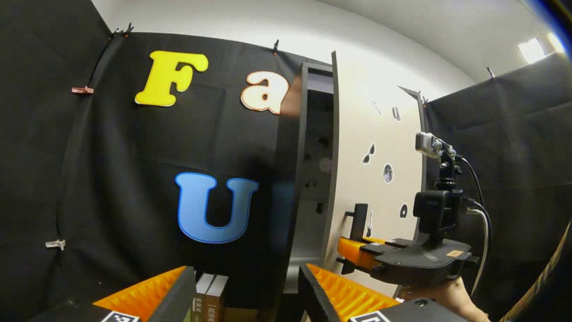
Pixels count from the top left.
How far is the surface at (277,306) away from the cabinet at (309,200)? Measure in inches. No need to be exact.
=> Estimated: 17 in.
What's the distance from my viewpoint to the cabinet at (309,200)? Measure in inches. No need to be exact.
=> That's 32 in.
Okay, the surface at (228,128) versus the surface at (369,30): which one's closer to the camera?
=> The surface at (228,128) is in front.
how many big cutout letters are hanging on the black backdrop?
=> Three
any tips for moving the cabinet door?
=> Grip the handle and swing it gently.
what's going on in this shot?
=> A person's hand holds an orange-fingered gripper device at a cabinet with its door open, in front of black sheeting with colorful letters on it.
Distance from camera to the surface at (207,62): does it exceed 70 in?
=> No
